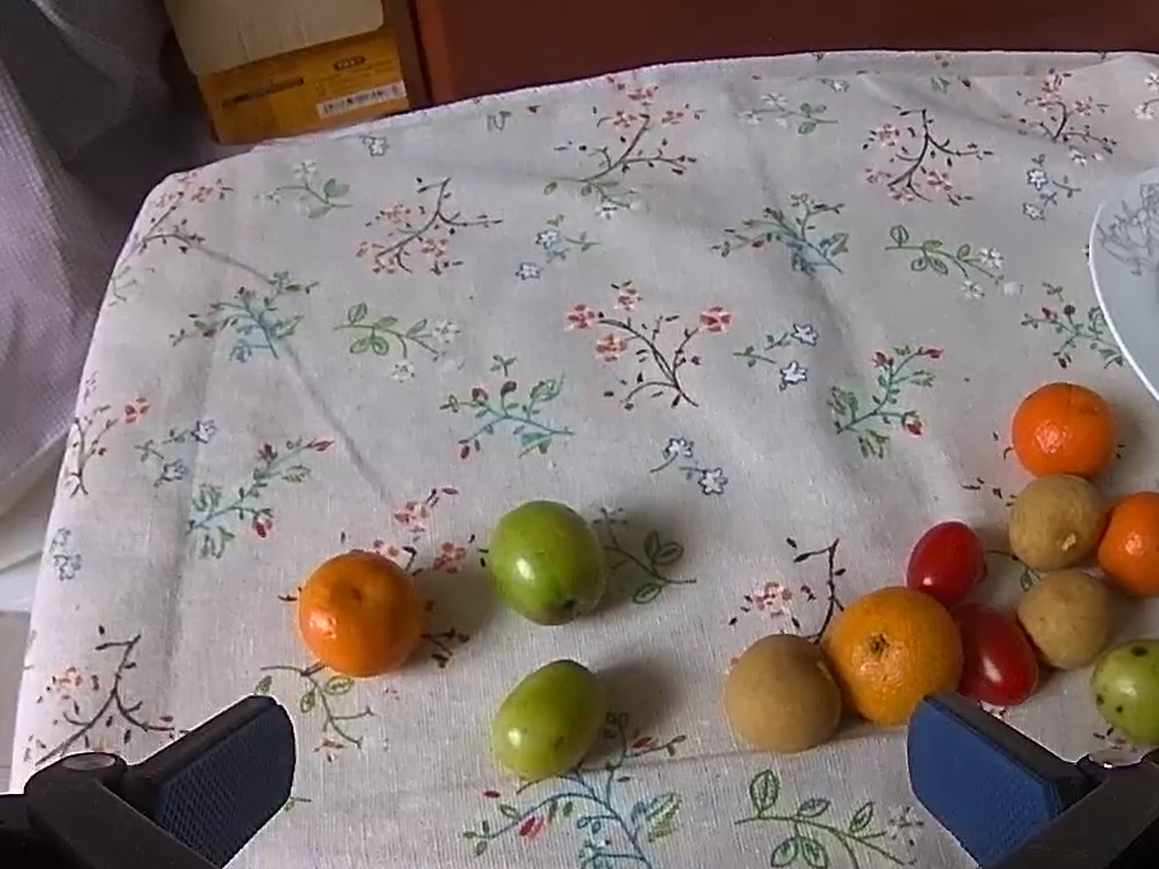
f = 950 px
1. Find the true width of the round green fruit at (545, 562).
3.0 centimetres
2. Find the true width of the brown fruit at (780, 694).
2.8 centimetres
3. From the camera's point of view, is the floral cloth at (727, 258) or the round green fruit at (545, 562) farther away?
the floral cloth
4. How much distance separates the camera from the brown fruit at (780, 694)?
21.7 centimetres
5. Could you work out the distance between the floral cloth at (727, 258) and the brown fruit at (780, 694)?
17.6 centimetres
